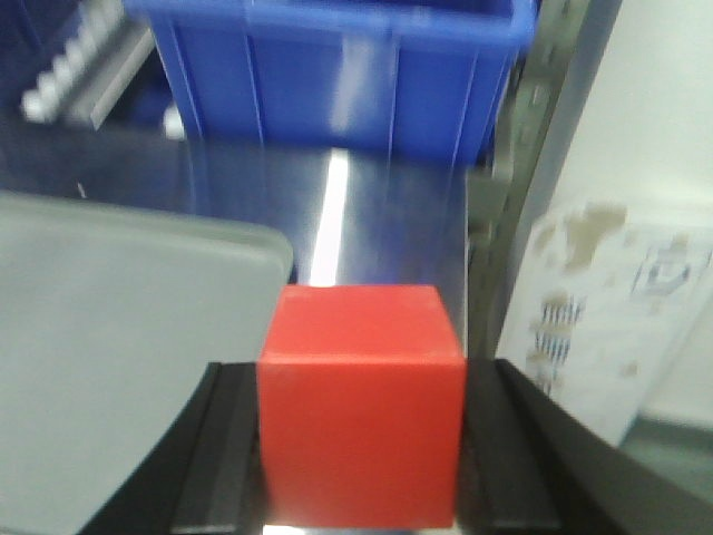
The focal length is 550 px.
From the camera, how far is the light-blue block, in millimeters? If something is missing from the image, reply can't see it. can't see it
Does the red block fall at a range of less than 40 mm from the camera? Return a boolean. If something is missing from the image, reply can't see it. false
